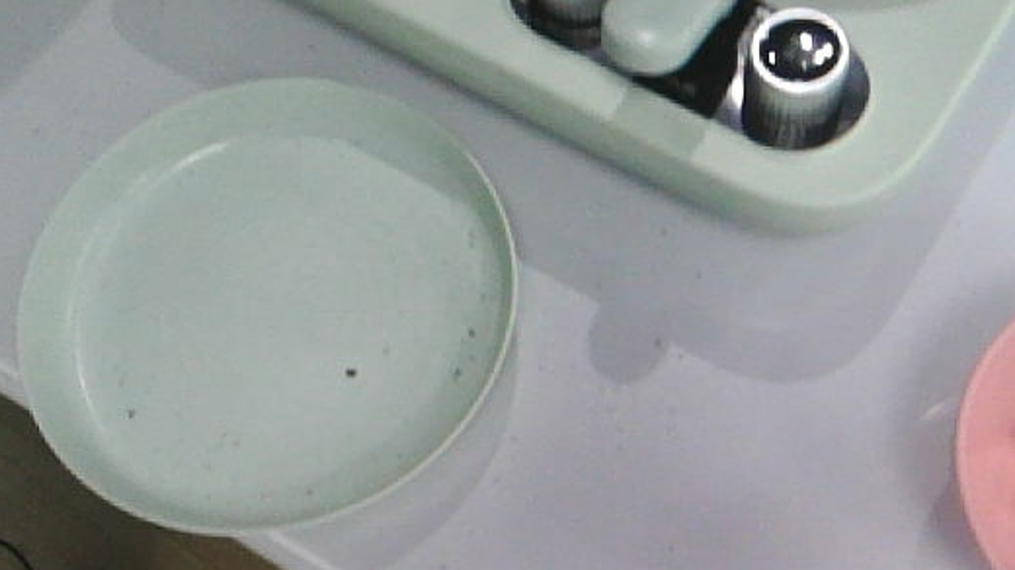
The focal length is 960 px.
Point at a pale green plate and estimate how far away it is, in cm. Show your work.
Position in the image: (272, 289)
Edge pixels: (267, 82), (267, 528)
Size in the image = 528 - 82 = 446 px
True size ~ 17.7 cm
Distance from the camera = focal length * true size / size in the image = 960 * 17.7 / 446 = 38.1 cm
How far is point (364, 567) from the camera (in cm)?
35.0
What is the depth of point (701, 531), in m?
0.347
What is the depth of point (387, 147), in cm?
38.4
